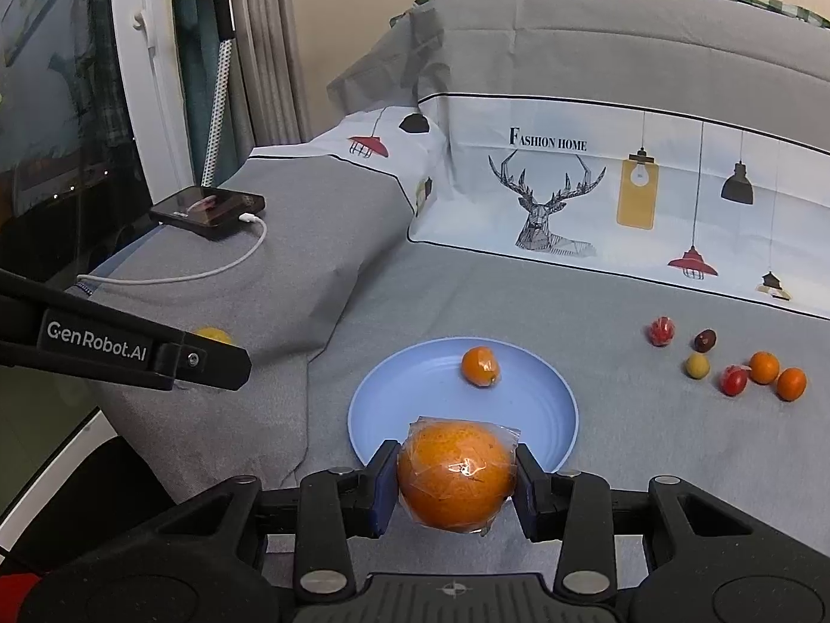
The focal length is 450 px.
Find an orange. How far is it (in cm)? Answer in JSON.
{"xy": [454, 469], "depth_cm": 11.9}
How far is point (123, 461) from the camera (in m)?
0.312
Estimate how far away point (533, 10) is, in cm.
57.8
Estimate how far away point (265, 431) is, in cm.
35.3
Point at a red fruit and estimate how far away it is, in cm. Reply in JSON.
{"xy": [663, 329], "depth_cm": 46.6}
